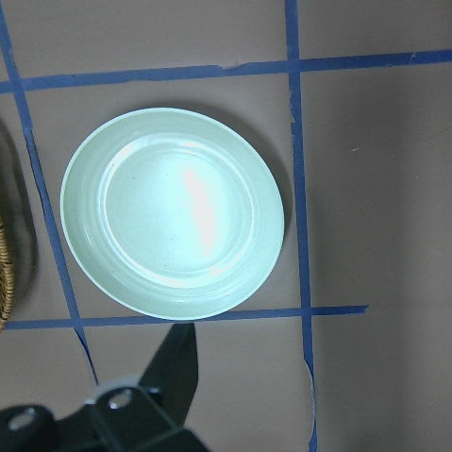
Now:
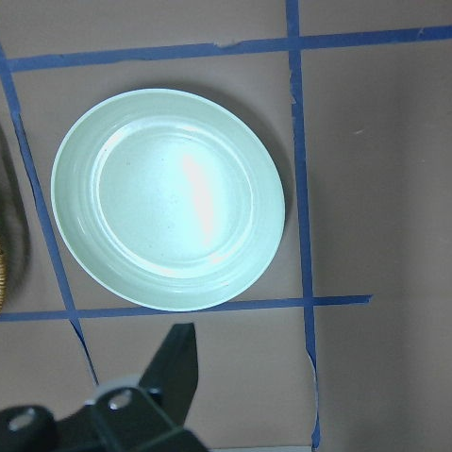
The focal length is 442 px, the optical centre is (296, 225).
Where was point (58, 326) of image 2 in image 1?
[62, 335]
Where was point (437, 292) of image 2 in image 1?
[430, 303]
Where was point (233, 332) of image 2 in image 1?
[233, 341]
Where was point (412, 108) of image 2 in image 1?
[406, 127]
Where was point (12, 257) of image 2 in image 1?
[20, 266]
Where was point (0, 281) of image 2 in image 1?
[9, 290]
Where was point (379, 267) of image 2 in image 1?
[375, 279]
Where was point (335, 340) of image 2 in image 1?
[332, 349]
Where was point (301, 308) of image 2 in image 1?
[299, 317]
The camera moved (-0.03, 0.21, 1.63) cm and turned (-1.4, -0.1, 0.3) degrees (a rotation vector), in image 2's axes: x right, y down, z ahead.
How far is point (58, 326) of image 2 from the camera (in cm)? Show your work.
Same point in image 1: (62, 335)
Lens distortion: small
With the camera's turn undone = (62, 335) rotated by (1.4, 0.1, -0.3) degrees = (65, 325)
Shift in x = 65 − 58 = 7 px, too small to triangulate
Estimated depth ≈ 44.9 cm
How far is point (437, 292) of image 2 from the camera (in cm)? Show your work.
Same point in image 1: (430, 303)
Lens distortion: small
With the camera's turn undone = (430, 303) rotated by (1.4, 0.1, -0.3) degrees = (431, 291)
Shift in x = 431 − 437 = -6 px, too small to triangulate
Estimated depth ≈ 43.0 cm
